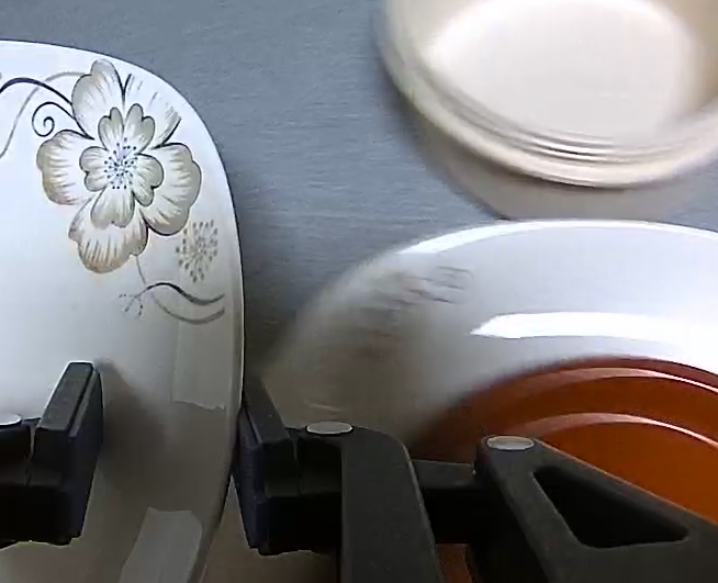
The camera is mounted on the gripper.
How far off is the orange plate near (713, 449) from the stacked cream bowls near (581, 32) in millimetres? About 154 millimeters.
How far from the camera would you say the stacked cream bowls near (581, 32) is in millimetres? About 282 millimeters.
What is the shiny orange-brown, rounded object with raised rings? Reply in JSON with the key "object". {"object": "a round dish, such as a plate or bowl"}
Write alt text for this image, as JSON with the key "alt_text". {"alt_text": "Close-up from a gripper's camera of black jaws at the rim of a flower-patterned white dish, among other tableware on a grey surface"}
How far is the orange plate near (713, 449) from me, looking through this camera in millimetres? About 208 millimeters.
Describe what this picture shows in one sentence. A black robotic gripper holds the edge of a white dish with a floral design, with other dishes nearby on a grey surface.
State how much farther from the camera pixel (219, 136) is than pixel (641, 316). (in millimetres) About 71 millimeters.
